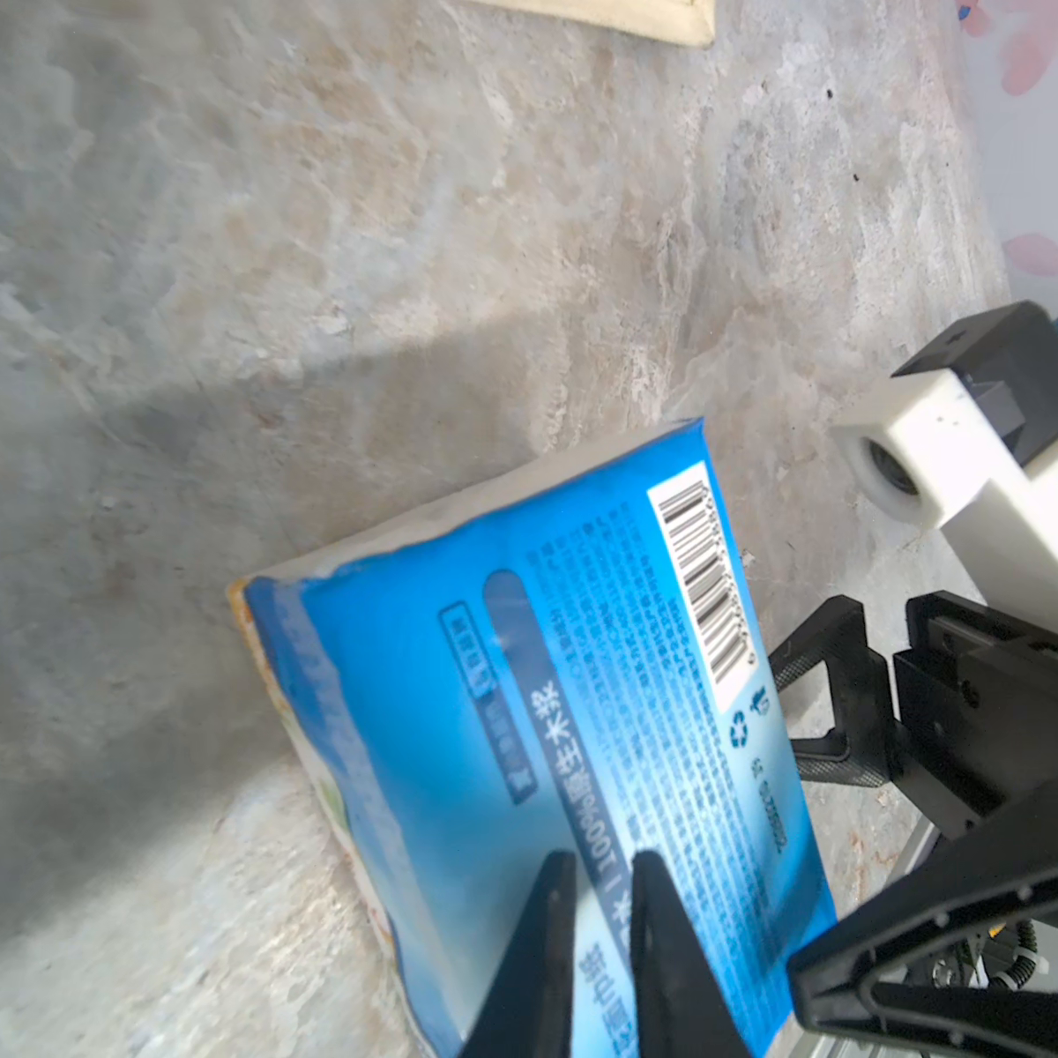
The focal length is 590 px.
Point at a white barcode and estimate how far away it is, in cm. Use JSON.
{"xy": [685, 509], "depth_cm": 12.0}
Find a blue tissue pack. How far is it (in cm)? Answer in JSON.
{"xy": [515, 670], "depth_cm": 9.4}
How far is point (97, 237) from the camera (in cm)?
11.7
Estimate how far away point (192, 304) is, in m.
0.13
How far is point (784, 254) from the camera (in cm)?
26.0
